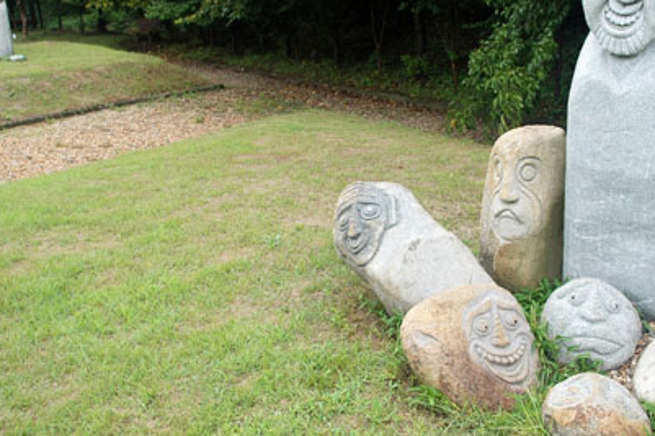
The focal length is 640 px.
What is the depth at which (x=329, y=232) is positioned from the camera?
556 centimetres

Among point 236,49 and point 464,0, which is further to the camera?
point 236,49

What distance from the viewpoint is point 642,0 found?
10.9 ft

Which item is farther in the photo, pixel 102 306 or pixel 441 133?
pixel 441 133

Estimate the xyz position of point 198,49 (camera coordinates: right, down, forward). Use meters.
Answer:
(-3.73, -4.91, 18.92)

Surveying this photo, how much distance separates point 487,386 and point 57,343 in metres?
2.51

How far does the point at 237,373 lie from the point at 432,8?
29.8 feet

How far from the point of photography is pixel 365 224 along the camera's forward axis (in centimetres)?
399

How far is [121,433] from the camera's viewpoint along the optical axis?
323 centimetres

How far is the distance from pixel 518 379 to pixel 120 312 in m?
2.56

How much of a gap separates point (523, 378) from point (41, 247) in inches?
158

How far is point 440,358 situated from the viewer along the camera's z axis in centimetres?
322

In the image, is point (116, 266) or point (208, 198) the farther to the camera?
point (208, 198)

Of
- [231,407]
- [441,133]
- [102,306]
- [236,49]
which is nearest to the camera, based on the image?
[231,407]

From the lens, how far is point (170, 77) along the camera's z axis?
43.4ft

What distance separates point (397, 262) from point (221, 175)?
378 cm

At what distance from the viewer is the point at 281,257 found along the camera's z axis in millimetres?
5083

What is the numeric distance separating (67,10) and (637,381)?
81.8ft

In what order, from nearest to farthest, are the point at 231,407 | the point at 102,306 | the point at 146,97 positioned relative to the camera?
the point at 231,407 < the point at 102,306 < the point at 146,97

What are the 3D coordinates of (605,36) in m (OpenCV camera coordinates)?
(1.57, -1.03, 3.47)

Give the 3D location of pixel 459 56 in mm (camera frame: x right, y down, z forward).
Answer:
(2458, -3006, 11647)

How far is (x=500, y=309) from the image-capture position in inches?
129

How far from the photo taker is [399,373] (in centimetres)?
354
